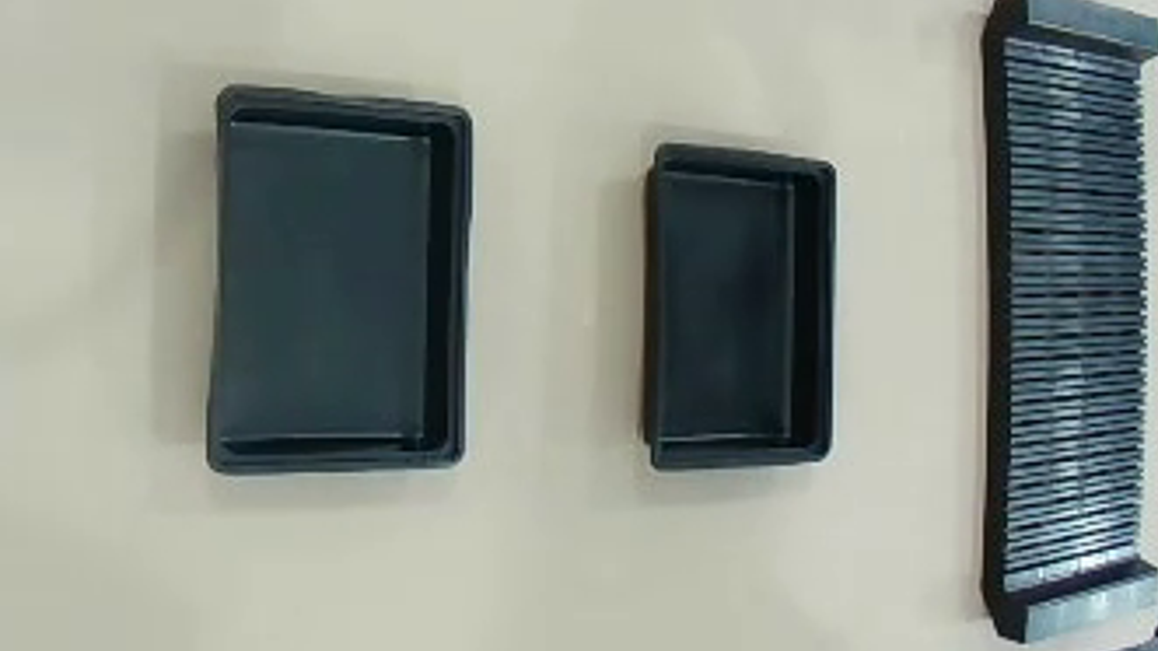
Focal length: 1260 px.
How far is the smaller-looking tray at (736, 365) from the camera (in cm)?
75.9
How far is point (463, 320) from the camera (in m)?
0.67
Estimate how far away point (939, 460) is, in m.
0.86
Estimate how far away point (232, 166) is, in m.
0.63
